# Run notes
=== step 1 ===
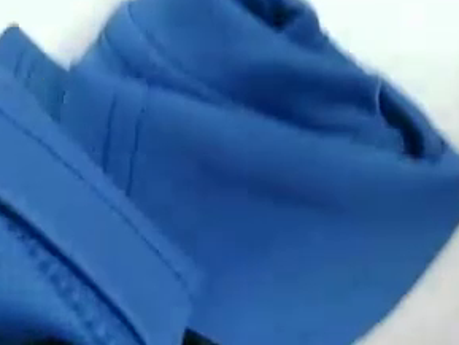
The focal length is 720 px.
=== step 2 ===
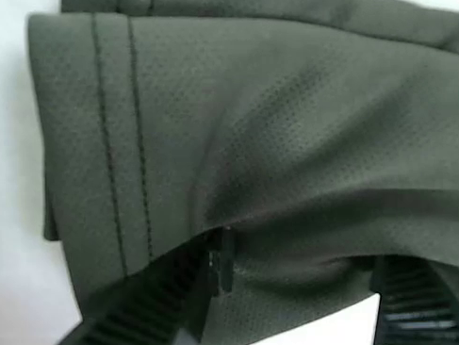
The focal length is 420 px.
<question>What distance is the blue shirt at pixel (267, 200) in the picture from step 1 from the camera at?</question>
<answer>0.186 meters.</answer>
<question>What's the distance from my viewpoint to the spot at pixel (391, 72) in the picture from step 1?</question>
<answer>0.200 meters.</answer>
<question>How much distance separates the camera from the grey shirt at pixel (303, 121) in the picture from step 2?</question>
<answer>0.096 meters.</answer>
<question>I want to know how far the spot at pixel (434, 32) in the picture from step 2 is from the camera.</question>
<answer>0.096 meters.</answer>
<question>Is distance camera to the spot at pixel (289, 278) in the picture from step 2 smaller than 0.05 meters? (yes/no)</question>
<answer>No.</answer>
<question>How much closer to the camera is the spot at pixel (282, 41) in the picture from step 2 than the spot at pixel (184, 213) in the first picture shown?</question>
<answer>0.091 meters.</answer>
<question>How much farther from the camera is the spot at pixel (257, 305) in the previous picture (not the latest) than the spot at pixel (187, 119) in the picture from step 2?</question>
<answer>0.095 meters.</answer>
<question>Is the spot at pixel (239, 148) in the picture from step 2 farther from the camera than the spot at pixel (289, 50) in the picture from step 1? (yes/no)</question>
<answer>No.</answer>
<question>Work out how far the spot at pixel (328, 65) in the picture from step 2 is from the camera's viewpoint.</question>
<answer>0.095 meters.</answer>
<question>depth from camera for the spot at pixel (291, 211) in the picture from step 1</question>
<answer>0.187 meters.</answer>
